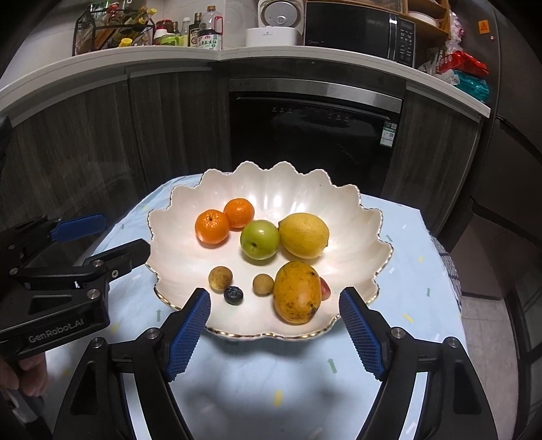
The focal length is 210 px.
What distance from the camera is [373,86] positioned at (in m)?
0.504

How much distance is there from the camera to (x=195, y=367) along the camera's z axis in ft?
0.509

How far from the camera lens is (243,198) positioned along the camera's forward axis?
12.07 inches

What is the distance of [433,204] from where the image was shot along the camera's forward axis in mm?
645

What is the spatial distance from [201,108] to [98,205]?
17.64 inches

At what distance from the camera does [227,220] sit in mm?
275

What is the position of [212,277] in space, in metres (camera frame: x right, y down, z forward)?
(-0.063, 0.060, 0.214)

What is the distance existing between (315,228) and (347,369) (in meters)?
0.158

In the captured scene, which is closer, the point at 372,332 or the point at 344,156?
the point at 372,332

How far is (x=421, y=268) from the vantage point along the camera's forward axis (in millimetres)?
249

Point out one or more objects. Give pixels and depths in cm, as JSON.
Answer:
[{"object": "mango", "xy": [297, 292], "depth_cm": 17.9}, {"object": "pale cloth", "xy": [409, 258], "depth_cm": 26.6}, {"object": "scalloped bowl", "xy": [340, 203], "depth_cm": 29.9}]

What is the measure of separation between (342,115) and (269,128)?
258 mm

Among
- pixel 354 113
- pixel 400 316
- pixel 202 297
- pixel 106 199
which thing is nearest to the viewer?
pixel 202 297

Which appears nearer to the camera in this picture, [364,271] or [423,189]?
[364,271]

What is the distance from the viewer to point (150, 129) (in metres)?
0.435

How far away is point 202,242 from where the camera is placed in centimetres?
27.8

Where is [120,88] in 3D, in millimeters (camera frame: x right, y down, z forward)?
(-322, -290, 300)

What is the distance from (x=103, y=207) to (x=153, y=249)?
0.289m
